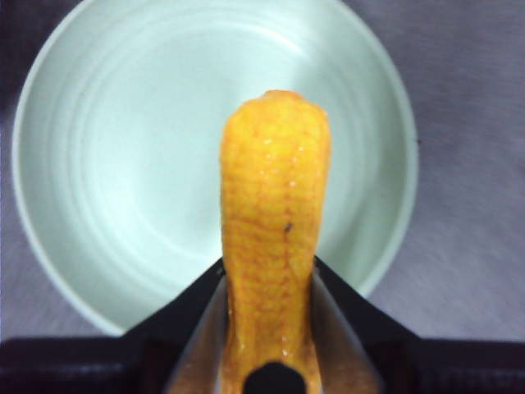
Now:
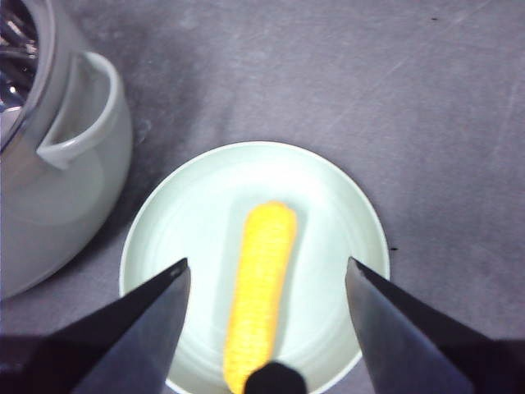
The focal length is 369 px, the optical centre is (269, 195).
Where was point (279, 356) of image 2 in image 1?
hidden
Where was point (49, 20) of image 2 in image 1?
out of view
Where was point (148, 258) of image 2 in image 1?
[56, 153]
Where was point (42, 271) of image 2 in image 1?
out of view
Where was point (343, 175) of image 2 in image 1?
[360, 27]
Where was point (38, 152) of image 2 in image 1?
out of view
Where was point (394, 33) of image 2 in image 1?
out of view
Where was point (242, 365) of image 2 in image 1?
hidden
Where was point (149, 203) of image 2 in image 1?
[44, 64]
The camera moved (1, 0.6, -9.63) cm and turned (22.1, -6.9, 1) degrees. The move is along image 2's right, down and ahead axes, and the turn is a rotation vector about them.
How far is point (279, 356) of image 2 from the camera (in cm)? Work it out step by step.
In image 1: hidden, so can't triangulate
Depth ≈ 27.4 cm
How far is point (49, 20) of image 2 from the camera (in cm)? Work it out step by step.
In image 1: out of view, so can't triangulate
Depth ≈ 22.0 cm
